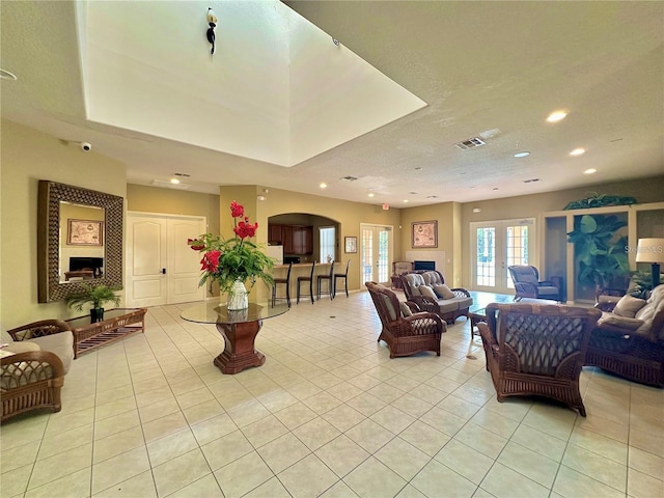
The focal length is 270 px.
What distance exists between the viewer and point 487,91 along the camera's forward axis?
2.54 m

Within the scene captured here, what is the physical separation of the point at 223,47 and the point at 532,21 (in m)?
3.73

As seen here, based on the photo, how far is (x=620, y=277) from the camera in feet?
19.5

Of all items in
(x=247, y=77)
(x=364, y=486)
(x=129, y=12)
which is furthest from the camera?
(x=247, y=77)

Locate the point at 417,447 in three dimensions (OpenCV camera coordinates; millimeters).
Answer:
(616, 1430, 1939)

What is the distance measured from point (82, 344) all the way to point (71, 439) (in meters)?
2.28

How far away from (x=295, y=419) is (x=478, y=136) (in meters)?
3.92

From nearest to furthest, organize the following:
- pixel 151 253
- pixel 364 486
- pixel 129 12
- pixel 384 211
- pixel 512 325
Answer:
pixel 364 486 < pixel 512 325 < pixel 129 12 < pixel 151 253 < pixel 384 211

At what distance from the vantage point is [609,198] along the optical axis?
6008 mm

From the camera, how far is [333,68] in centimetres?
386

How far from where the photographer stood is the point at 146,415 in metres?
2.34

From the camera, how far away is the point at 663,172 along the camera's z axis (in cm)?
542

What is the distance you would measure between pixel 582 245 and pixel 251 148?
764 cm

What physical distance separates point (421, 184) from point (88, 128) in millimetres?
5899

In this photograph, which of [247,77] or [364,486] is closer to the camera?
[364,486]

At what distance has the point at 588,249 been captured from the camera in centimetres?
619

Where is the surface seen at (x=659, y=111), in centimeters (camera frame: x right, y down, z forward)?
(353, -148, 291)

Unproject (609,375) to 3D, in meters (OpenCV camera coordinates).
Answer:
(3.09, 1.40, 3.00)

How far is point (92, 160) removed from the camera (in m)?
4.21

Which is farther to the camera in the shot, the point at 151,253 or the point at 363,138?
the point at 151,253

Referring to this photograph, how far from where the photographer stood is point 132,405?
2.50m

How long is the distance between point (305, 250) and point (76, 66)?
8594 mm

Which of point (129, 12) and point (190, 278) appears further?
point (190, 278)
